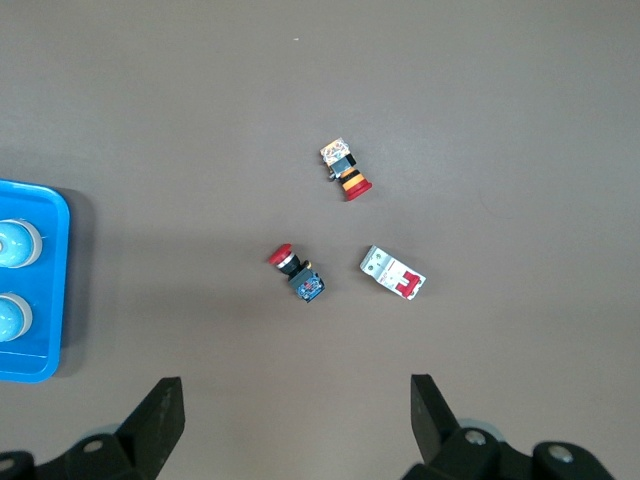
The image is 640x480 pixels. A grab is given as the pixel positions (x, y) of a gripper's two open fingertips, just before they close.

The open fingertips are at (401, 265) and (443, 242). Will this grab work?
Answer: No

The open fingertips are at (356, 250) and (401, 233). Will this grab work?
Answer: No

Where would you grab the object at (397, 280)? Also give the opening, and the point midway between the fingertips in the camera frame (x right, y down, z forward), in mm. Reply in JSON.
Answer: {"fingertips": [[377, 288], [400, 252]], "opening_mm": 56, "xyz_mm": [86, 38, 503]}

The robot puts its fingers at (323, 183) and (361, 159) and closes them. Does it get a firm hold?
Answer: Yes

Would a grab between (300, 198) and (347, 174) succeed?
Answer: No

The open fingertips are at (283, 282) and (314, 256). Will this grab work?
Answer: Yes

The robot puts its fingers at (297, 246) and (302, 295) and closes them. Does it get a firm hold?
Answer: No

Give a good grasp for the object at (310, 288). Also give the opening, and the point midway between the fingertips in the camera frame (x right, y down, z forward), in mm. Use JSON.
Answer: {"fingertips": [[282, 283], [315, 256]], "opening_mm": 58, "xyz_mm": [-32, 39, 530]}

